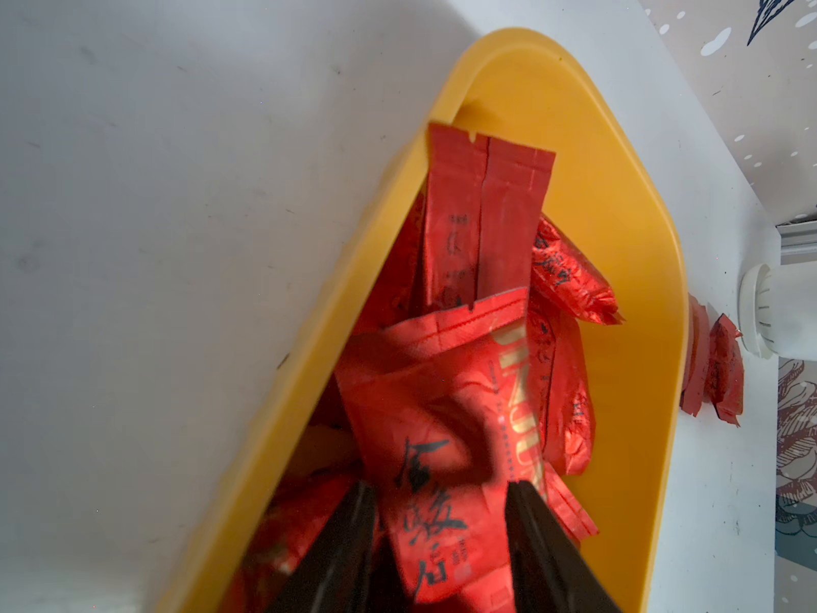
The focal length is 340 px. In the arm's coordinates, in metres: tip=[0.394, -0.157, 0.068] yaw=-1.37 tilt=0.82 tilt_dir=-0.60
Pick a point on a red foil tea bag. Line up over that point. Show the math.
Red foil tea bag: pixel (569, 282)
Spot straight below the gripper: (443, 494)
Error right in the picture: about 0.064 m
Error up in the picture: about 0.060 m
Picture right, in the arm's axes = (cos(yaw), sin(yaw)) = (cos(-1.37), sin(-1.37)) = (0.199, -0.980)
Picture up, in the arm's axes = (-sin(yaw), cos(yaw)) = (0.980, 0.199)
Move = error right * picture right + error up * picture up = 0.064 * (0.199, -0.980) + 0.060 * (0.980, 0.199) = (0.072, -0.051) m
Goal = tip + move = (0.394, -0.157) + (0.072, -0.051) = (0.466, -0.208) m
Length of the move = sqrt(0.072^2 + (-0.051)^2) = 0.088 m
Lined up to begin with (within 0.02 m)? 0.088 >= 0.02, so no
